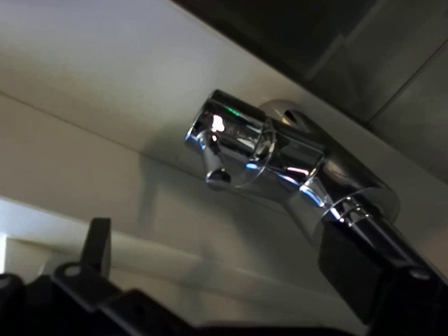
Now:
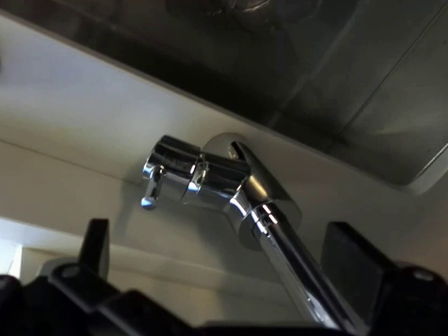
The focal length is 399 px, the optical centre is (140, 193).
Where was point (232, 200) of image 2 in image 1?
[302, 187]
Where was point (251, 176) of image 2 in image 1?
[329, 157]
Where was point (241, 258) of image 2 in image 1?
[288, 262]
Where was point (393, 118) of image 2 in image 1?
[436, 106]
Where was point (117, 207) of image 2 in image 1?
[137, 189]
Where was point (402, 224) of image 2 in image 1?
[444, 227]
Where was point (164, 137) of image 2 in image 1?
[216, 93]
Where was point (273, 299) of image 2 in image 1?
[323, 315]
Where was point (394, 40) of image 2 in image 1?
[447, 13]
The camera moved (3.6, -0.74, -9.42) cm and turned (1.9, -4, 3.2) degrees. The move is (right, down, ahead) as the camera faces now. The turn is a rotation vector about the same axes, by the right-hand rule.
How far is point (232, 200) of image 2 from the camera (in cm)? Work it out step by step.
Same point in image 1: (302, 187)
Lens distortion: small
Corrected for the turn = (302, 187) rotated by (-1.9, 4, -3.2) degrees = (335, 190)
Disparity in x = 335 - 232 = 103 px
Pixels from centre = 335 - 140 = 195 px
Depth = (focal length * move right - pixels from centre * move ahead) / disparity = (399 * 3.6 - 195 * (-9.42)) / 103 = (1436.4 - (-1836.9)) / 103 = 3273.3 / 103 = 31.8 cm
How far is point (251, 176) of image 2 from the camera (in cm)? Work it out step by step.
Same point in image 1: (329, 157)
Lens distortion: small
Corrected for the turn = (329, 157) rotated by (-1.9, 4, -3.2) degrees = (362, 158)
Disparity in x = 362 - 251 = 111 px
Pixels from centre = 362 - 140 = 222 px
Depth = (focal length * move right - pixels from centre * move ahead) / disparity = (399 * 3.6 - 222 * (-9.42)) / 111 = (1436.4 - (-2091.24)) / 111 = 3527.64 / 111 = 31.8 cm
